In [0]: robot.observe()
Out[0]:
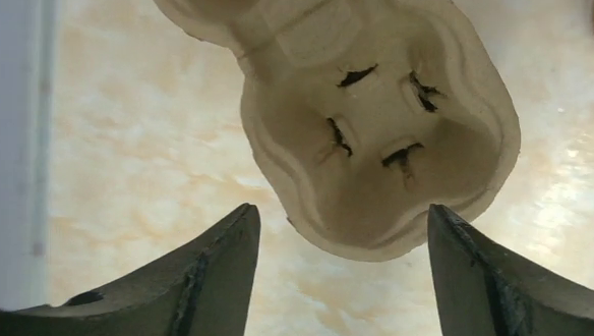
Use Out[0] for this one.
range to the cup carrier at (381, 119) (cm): 22.0
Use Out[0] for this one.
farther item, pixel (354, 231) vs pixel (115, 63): pixel (115, 63)
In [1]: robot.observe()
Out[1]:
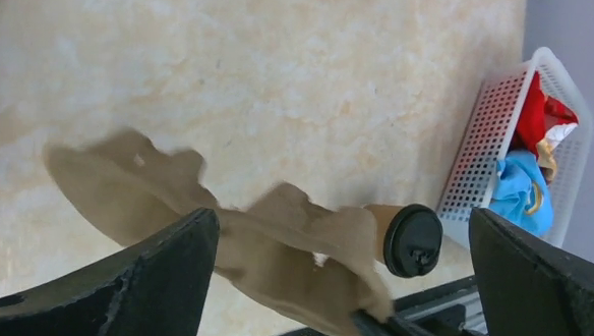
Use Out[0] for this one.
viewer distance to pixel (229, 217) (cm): 13.6
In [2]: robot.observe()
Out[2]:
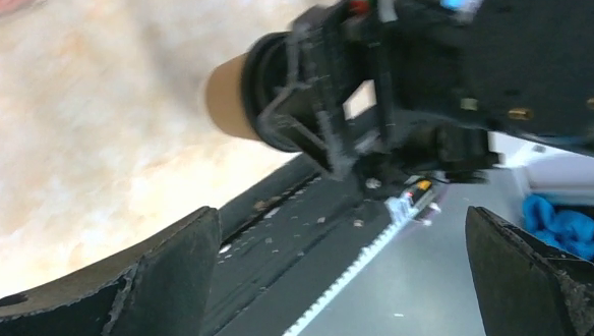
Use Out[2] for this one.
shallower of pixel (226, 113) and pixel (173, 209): pixel (226, 113)
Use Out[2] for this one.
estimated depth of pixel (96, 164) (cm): 36.7
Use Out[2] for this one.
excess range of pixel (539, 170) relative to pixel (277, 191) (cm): 30.5
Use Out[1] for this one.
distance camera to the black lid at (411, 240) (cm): 50.3
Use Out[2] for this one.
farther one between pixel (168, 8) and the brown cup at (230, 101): pixel (168, 8)
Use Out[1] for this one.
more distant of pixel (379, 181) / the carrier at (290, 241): pixel (379, 181)
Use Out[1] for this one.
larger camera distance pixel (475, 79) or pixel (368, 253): pixel (475, 79)
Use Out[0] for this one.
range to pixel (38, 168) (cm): 31.8
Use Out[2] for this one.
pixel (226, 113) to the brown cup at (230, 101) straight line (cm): 1.8
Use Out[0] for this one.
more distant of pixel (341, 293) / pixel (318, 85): pixel (341, 293)
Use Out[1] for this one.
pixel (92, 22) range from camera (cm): 39.3
